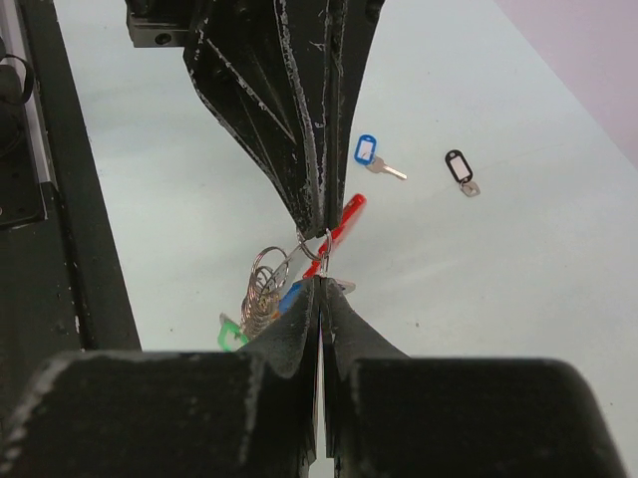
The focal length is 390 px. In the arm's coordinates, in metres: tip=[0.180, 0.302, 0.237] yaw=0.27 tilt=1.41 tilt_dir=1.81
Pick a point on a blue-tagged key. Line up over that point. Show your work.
Blue-tagged key: at (366, 146)
Spot straight below the gripper: (272, 385)
Offset right in the image ≈ 0.097 m
Offset up in the image ≈ 0.278 m
Image right, in the arm's axes = (cos(yaw), sin(yaw)) = (cos(0.27), sin(0.27)) = (0.964, 0.267)
Image up, in the arm's axes = (-sin(yaw), cos(yaw)) = (-0.267, 0.964)
Move = offset right × image right + offset up × image up = 0.097 × (0.964, 0.267) + 0.278 × (-0.267, 0.964) = (0.019, 0.294) m
New position = tip + move = (0.180, 0.302) + (0.019, 0.294) = (0.199, 0.596) m
Distance to move = √(0.019² + 0.294²) = 0.295 m
Lined up already (within 0.02 m)? 0.295 ≥ 0.02, so no
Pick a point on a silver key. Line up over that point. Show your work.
Silver key: at (377, 166)
Spot straight below the gripper: (272, 385)
Offset right in the image ≈ 0.110 m
Offset up in the image ≈ 0.252 m
Image right, in the arm's axes = (cos(yaw), sin(yaw)) = (cos(0.27), sin(0.27)) = (0.964, 0.267)
Image up, in the arm's axes = (-sin(yaw), cos(yaw)) = (-0.267, 0.964)
Move = offset right × image right + offset up × image up = 0.110 × (0.964, 0.267) + 0.252 × (-0.267, 0.964) = (0.039, 0.272) m
New position = tip + move = (0.180, 0.302) + (0.039, 0.272) = (0.219, 0.574) m
Distance to move = √(0.039² + 0.272²) = 0.275 m
Lined up already (within 0.02 m)? 0.275 ≥ 0.02, so no
